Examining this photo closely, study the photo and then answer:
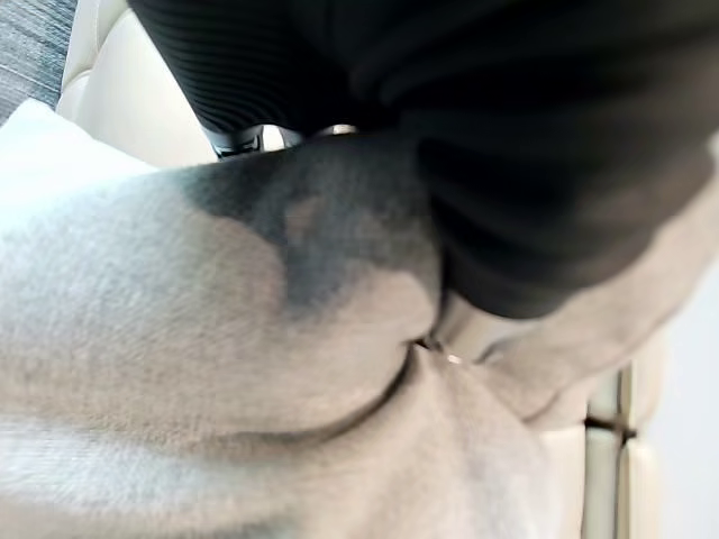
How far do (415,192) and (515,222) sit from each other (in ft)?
0.07

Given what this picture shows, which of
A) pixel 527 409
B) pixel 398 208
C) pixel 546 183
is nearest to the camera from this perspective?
pixel 546 183

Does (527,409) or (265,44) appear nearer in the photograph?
(265,44)

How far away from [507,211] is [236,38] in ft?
0.19

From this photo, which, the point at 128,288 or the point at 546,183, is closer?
the point at 546,183

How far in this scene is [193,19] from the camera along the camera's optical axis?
2.46 inches

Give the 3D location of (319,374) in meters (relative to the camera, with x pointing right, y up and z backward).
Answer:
(-0.011, -0.020, -0.082)

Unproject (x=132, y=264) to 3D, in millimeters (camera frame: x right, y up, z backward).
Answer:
(-54, 6, -83)

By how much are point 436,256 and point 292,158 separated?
0.04 m

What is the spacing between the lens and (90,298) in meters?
0.08

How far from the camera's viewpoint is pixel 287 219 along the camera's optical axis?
0.08 m

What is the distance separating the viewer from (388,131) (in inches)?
3.10

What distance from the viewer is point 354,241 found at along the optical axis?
81 millimetres

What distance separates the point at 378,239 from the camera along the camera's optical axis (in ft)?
0.26

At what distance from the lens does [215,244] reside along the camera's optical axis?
0.08 meters

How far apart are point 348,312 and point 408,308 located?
0.01 metres

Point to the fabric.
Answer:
(226, 338)

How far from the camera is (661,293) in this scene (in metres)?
0.09
